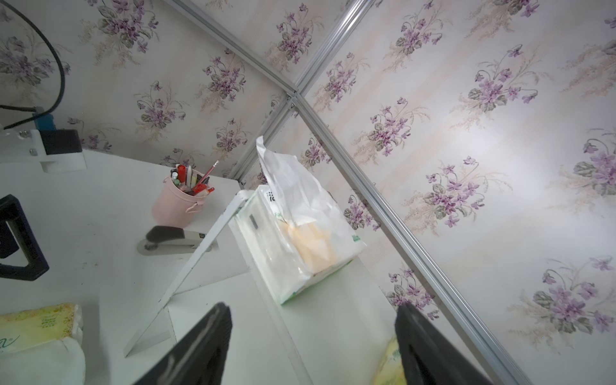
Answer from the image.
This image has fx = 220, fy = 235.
<question>Along the gripper's forward direction, how far do the fingertips have left to the white pack seen at <299, 233>? Measure in metres. Round it. Reply in plain English.</question>
<answer>Approx. 0.09m.</answer>
<question>In which lateral direction, left or right, does the white pack seen at <299, 233> sit relative to the gripper? Reply in plain English.</question>
<answer>That's left.</answer>
